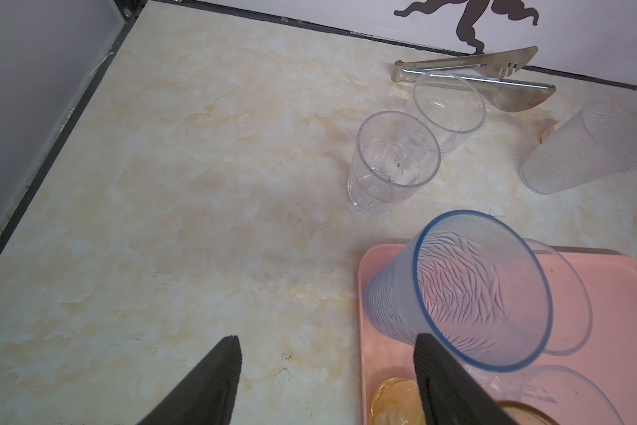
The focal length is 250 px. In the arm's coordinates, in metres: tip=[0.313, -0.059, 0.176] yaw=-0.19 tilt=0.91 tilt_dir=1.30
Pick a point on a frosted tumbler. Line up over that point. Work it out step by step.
Frosted tumbler: pixel (462, 287)
Going straight down, the gripper lands at: (306, 342)
Gap right in the picture ≈ 0.126 m
Gap up in the picture ≈ 0.038 m
Picture right, in the arm's axes = (cos(yaw), sin(yaw)) = (cos(-0.19), sin(-0.19)) = (0.982, -0.189)
Picture up, in the arm's axes = (-sin(yaw), cos(yaw)) = (0.189, 0.982)
Move = gap right × picture right + gap up × picture up = 0.126 × (0.982, -0.189) + 0.038 × (0.189, 0.982) = (0.131, 0.014) m
Target = tip + move = (0.313, -0.059) + (0.131, 0.014) = (0.444, -0.045) m
Distance to move = √(0.131² + 0.014²) = 0.132 m
Lined up already (within 0.02 m)? 0.132 ≥ 0.02, so no
